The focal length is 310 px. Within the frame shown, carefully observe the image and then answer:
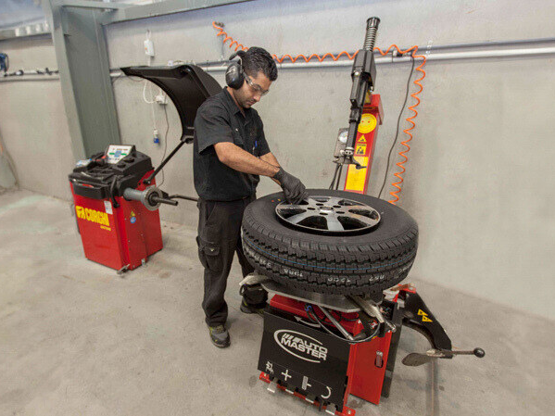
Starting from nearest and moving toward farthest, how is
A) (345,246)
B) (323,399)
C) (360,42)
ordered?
(345,246) → (323,399) → (360,42)

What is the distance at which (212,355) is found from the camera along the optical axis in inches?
62.3

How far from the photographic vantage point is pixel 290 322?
1.16 metres

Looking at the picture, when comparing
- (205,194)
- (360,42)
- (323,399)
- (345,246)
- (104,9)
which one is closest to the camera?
(345,246)

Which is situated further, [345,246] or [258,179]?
[258,179]

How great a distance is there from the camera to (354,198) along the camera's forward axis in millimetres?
1289

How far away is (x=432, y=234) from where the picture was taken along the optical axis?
2.12 meters

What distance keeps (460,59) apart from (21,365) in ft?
9.30

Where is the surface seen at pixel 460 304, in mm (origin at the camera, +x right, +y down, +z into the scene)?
(1207, 635, 2012)

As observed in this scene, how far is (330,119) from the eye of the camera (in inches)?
85.1

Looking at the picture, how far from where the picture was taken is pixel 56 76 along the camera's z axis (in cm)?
313

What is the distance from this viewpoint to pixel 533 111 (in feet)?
5.51

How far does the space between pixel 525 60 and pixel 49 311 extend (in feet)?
10.1

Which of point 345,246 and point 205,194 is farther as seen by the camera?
point 205,194

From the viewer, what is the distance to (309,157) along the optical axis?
232 cm

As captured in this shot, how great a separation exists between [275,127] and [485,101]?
137 centimetres

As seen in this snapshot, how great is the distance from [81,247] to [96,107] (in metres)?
1.31

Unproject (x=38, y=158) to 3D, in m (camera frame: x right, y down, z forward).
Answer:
(-2.94, -0.60, 3.75)

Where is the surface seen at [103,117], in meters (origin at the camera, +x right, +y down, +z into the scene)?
(-1.68, -0.87, 2.94)

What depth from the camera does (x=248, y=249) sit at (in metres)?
1.03

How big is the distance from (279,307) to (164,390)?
696mm

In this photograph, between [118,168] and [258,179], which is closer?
[258,179]

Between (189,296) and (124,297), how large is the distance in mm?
423
